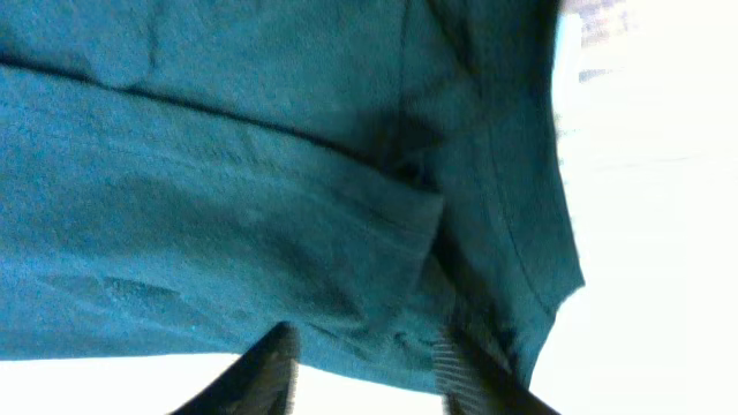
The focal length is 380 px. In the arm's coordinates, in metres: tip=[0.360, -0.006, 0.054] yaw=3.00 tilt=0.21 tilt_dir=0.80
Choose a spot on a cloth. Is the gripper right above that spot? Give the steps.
Cloth: at (278, 163)
Where the gripper would land: (377, 261)
Gap right in the picture ≈ -0.032 m
Gap up in the picture ≈ 0.030 m
Picture right, in the arm's axes = (cos(yaw), sin(yaw)) = (cos(3.00), sin(3.00)) = (-0.990, 0.141)
Picture up, in the arm's axes = (-sin(yaw), cos(yaw)) = (-0.141, -0.990)
Move = gap right * picture right + gap up * picture up = -0.032 * (-0.990, 0.141) + 0.030 * (-0.141, -0.990) = (0.027, -0.034) m
Goal = tip + move = (0.360, -0.006) + (0.027, -0.034) = (0.387, -0.040) m
Length of the move = sqrt(0.027^2 + (-0.034)^2) = 0.043 m
Lined up (within 0.02 m)? 0.043 >= 0.02, so no
